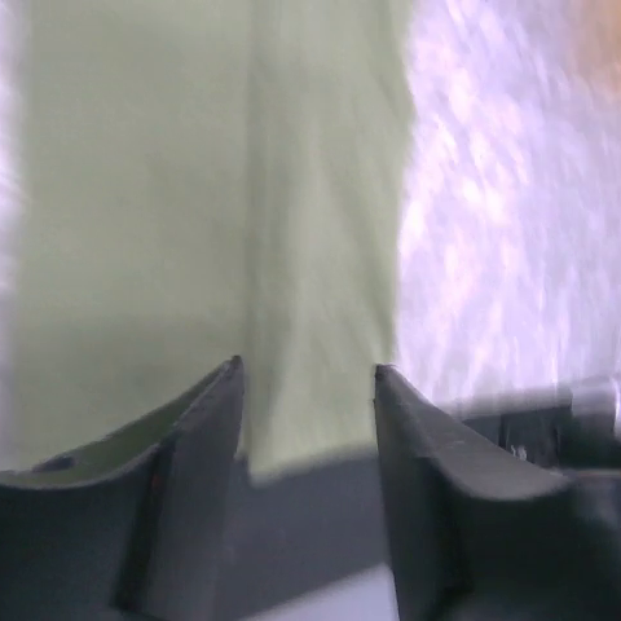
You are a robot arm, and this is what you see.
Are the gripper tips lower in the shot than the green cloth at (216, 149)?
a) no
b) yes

b) yes

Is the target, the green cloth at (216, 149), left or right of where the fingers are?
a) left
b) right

a) left

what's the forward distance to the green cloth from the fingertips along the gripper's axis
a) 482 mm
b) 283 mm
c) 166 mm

c) 166 mm

